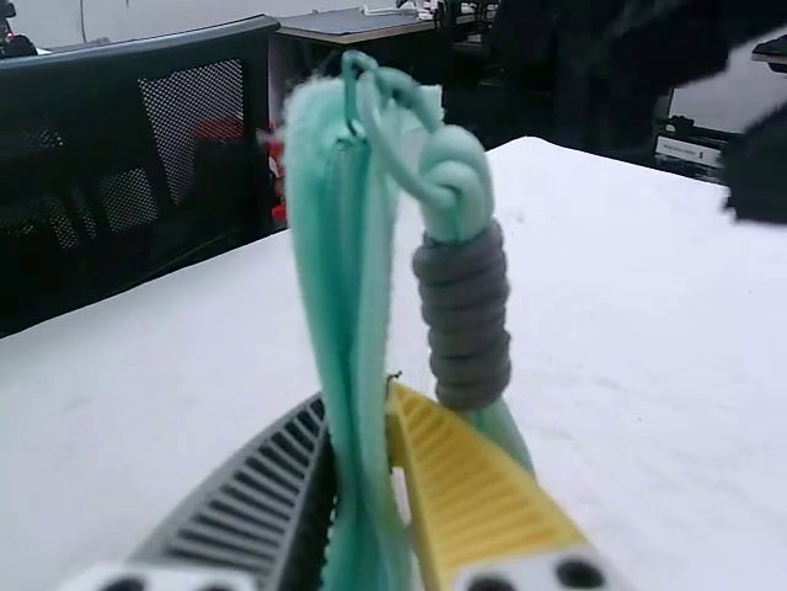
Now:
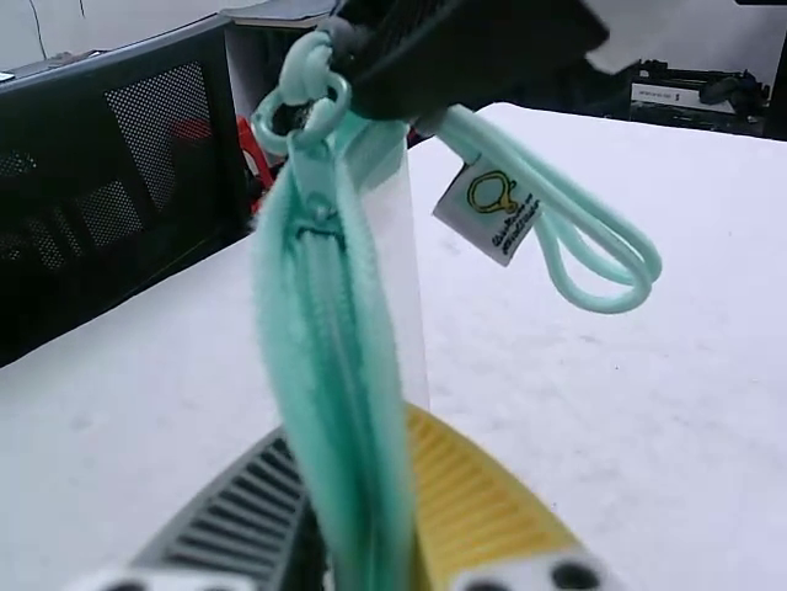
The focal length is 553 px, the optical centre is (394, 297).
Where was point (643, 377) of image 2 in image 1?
[660, 429]
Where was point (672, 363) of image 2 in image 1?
[690, 418]
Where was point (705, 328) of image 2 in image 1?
[726, 385]
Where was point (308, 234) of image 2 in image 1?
moved
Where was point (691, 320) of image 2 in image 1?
[712, 376]
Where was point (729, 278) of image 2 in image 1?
[752, 338]
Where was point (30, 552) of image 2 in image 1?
[7, 536]
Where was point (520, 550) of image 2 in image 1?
on the gripper
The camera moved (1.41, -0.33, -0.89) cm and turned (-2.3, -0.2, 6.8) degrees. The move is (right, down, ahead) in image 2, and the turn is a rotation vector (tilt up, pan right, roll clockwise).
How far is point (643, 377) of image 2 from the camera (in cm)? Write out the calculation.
Match in image 1: (660, 429)
Lens distortion: small
Without the rotation = (660, 429) rotated by (2.3, 0.2, -6.8) degrees = (673, 374)
Shift in x = 673 − 643 = 30 px
Pixels from centre = 673 − 394 = 279 px
Depth = (focal length × move right − pixels from centre × move ahead) ÷ shift = (553 × 1.41 − 279 × (-0.89)) ÷ 30 = (779.73 − (-248.31)) ÷ 30 = 1028.04 ÷ 30 = 34.3 cm
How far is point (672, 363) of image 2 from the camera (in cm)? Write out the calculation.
Match in image 1: (690, 418)
Lens distortion: small
Without the rotation = (690, 418) rotated by (2.3, 0.2, -6.8) degrees = (701, 359)
Shift in x = 701 − 672 = 29 px
Pixels from centre = 701 − 394 = 307 px
Depth = (focal length × move right − pixels from centre × move ahead) ÷ shift = (553 × 1.41 − 307 × (-0.89)) ÷ 29 = (779.73 − (-273.23)) ÷ 29 = 1052.96 ÷ 29 = 36.3 cm
